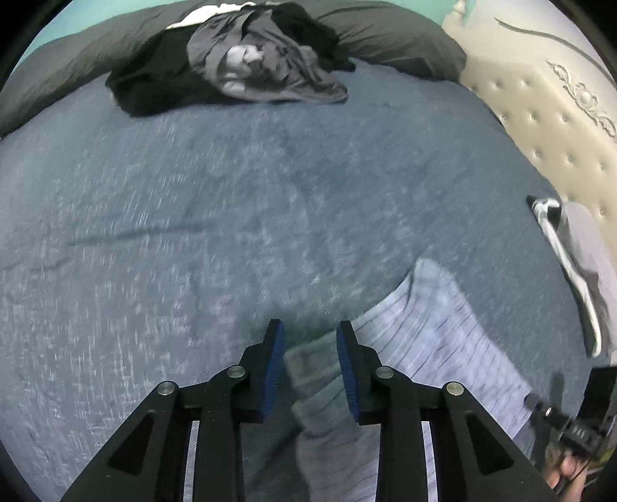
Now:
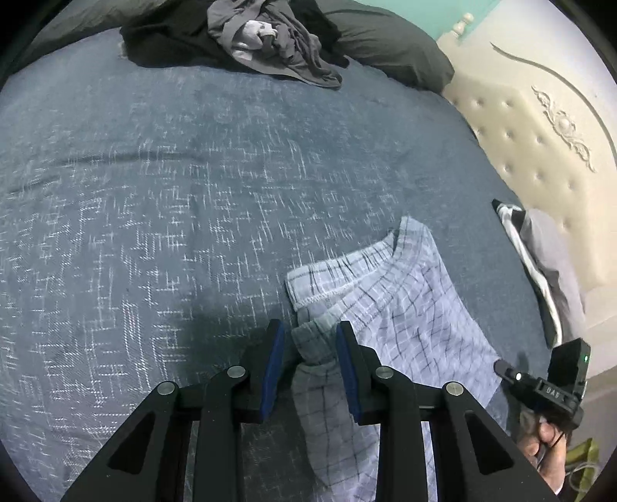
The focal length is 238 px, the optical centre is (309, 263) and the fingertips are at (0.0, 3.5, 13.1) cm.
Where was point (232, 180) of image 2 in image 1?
[230, 249]
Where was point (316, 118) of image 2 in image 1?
[320, 146]
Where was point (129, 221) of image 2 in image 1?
[138, 306]
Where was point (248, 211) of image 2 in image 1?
[248, 283]
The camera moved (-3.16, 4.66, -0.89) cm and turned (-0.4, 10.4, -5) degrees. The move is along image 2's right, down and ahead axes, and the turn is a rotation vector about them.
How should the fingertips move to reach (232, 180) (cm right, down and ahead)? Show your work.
Same point in image 1: (230, 249)
Lens distortion: too large to triangulate
Depth ≈ 17.3 cm
Right of the camera ≈ -6.1 cm
Down from the camera ≈ -6.5 cm
Offset = (right, down, depth) - fingertips = (-6.1, -6.5, 17.3) - (0.0, 3.5, 13.1) = (-6.1, -10.0, 4.2) cm
Would the fingertips close on that exact spot? no
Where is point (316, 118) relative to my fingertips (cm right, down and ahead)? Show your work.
Same point in image 1: (320, 146)
Lens distortion: large, but it mostly cancels out here
Corrected for the turn = (320, 146) rotated by (0.4, -10.4, 5) degrees = (287, 143)
Shift in x = 287 - 316 = -29 px
Pixels from centre = 287 - 309 = -22 px
Depth = (focal length · move right - pixels from centre · move ahead) / shift = (238 · (-3.16) - (-22) · (-0.89)) / (-29) = (-752.08 - 19.58) / (-29) = -771.66 / (-29) = 26.6 cm
Right of the camera ≈ 0.9 cm
Down from the camera ≈ -18.6 cm
Offset = (right, down, depth) - fingertips = (0.9, -18.6, 26.6) - (0.0, 3.5, 13.1) = (0.9, -22.1, 13.5) cm
Would the fingertips close on that exact spot? no
